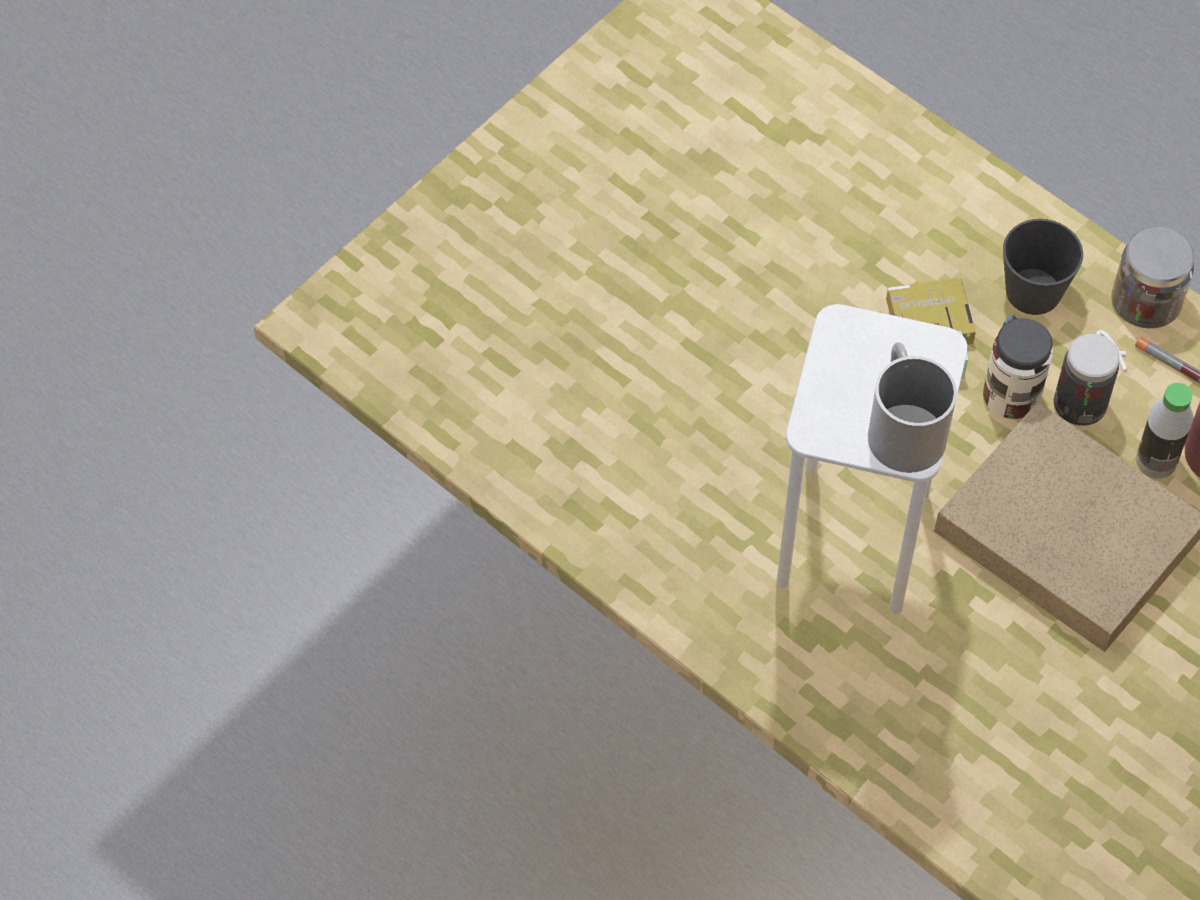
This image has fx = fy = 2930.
### quick check: the cup located at (x=1040, y=264) or the mug located at (x=911, y=412) closer to cam?
Pretty sure it's the mug.

### open gripper how much for the cup located at (x=1040, y=264)? In m, please.
Close to 0.09 m.

### Compute the depth of the box located at (x=934, y=305) in camera coordinates. In m, please.
I'd estimate 3.34 m.

### Measure the bottle located at (x=1166, y=432) to the cup located at (x=1040, y=264), straight line. In m, please.
approx 0.31 m

### Distance from the mug located at (x=911, y=412) to the box located at (x=934, y=305)? In m, please.
Roughly 0.43 m.

